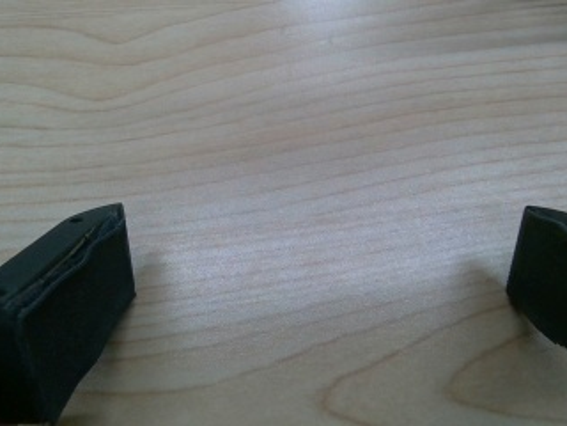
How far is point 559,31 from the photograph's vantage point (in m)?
0.14

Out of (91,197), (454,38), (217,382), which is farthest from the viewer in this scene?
(454,38)

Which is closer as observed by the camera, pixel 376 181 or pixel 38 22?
pixel 376 181

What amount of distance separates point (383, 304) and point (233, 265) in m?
0.04

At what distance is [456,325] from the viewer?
9.4cm

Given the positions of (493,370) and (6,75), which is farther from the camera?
(6,75)

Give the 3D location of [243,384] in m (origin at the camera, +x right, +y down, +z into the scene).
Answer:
(-0.009, 0.040, 0.089)

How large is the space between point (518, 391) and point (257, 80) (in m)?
0.11

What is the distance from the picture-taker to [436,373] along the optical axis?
3.52 inches

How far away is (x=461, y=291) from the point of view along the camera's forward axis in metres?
0.10

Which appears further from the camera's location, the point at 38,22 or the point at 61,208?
the point at 38,22

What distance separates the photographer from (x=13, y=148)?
117 millimetres

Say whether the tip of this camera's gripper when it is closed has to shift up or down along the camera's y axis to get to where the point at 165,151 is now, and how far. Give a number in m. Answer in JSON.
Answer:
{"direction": "up", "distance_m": 0.026}

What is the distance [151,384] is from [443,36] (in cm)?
14.4

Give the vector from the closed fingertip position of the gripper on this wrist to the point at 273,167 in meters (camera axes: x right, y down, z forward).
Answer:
(-0.011, -0.021, 0.001)

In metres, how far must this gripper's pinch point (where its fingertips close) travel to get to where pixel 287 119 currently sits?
0.04

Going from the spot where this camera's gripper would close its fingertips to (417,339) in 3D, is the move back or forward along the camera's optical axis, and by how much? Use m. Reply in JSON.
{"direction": "back", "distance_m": 0.021}

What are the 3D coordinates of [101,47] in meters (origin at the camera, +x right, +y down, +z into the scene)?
(-0.064, -0.059, 0.135)

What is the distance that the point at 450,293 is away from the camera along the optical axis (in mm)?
98

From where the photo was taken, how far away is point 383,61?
13.2 cm

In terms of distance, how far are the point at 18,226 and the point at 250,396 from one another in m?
0.08

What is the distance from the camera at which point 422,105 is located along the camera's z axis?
0.408ft

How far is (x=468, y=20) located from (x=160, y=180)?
0.12m

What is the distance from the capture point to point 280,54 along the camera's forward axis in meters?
0.13

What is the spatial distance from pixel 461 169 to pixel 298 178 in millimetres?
48

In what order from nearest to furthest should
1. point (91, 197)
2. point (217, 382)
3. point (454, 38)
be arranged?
point (217, 382) → point (91, 197) → point (454, 38)

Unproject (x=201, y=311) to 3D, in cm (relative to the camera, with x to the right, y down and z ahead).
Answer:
(-2.1, 2.5, 9.7)
